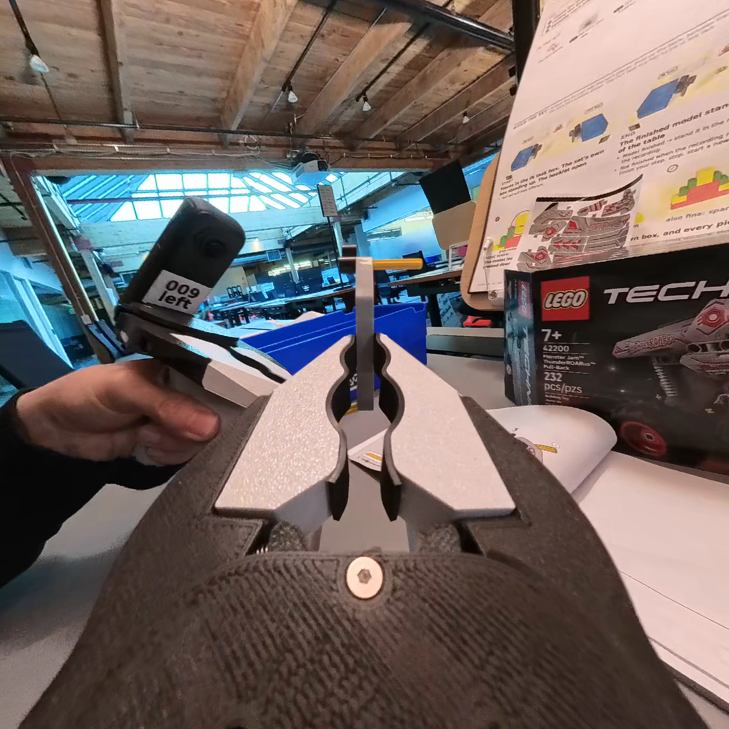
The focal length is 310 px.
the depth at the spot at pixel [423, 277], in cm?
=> 205.0 cm
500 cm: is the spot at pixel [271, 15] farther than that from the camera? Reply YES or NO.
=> NO
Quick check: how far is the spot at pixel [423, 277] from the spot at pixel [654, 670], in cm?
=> 213.2 cm
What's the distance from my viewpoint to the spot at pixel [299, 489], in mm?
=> 67 mm
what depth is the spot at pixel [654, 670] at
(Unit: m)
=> 0.044 m
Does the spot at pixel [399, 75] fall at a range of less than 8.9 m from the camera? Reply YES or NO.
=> YES
